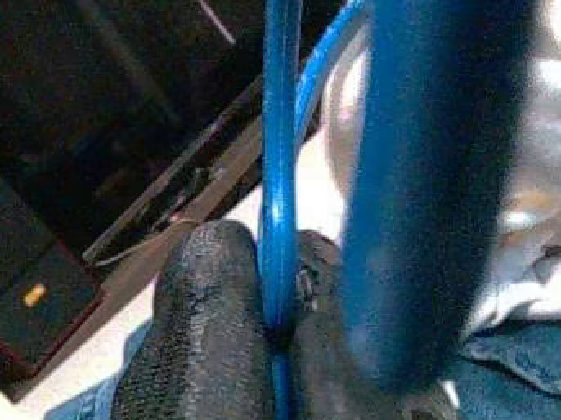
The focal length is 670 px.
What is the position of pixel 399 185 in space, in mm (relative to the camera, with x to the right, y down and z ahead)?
(12, -2, 68)

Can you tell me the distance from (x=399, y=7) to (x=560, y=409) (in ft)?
0.594

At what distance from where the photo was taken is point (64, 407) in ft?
0.928

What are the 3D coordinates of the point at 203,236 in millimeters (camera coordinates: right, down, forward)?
(-10, 4, 89)

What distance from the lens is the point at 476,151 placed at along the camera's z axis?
2.51 inches

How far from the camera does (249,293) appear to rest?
76mm

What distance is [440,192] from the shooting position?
0.217 feet

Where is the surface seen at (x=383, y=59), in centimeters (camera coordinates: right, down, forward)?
(1.0, -1.4, 6.4)

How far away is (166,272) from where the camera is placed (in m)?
0.085

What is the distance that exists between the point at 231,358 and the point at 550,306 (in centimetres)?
21.9

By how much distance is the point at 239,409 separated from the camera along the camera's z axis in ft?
0.207

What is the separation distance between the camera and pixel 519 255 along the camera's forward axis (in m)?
0.280

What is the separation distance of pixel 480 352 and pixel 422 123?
19.8 cm

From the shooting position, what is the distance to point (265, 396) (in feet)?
0.218

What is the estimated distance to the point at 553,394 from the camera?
0.705 ft

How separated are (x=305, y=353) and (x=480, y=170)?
2.5 centimetres
